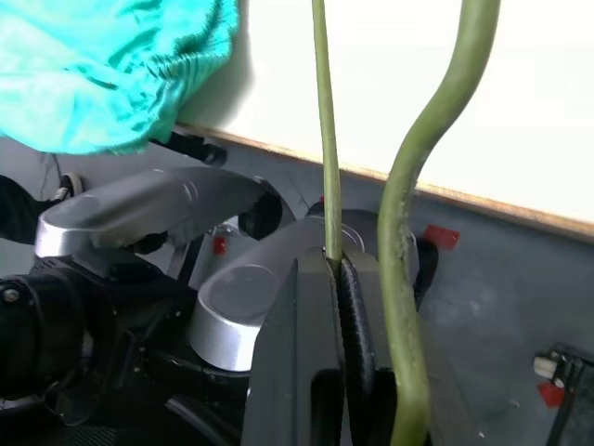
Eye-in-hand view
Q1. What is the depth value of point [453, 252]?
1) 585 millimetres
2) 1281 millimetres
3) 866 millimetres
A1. 3

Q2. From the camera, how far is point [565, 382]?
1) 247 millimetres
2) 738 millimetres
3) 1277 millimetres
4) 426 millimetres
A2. 2

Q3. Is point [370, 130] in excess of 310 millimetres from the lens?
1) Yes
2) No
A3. 2

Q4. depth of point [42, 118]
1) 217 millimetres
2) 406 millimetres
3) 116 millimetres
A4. 1

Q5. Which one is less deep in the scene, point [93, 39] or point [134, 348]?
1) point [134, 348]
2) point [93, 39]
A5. 2

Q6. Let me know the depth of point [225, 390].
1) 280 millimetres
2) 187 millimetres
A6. 1

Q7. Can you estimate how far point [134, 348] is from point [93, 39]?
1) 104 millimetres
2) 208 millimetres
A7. 2

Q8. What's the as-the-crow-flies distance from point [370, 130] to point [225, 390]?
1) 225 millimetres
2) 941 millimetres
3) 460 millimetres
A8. 1

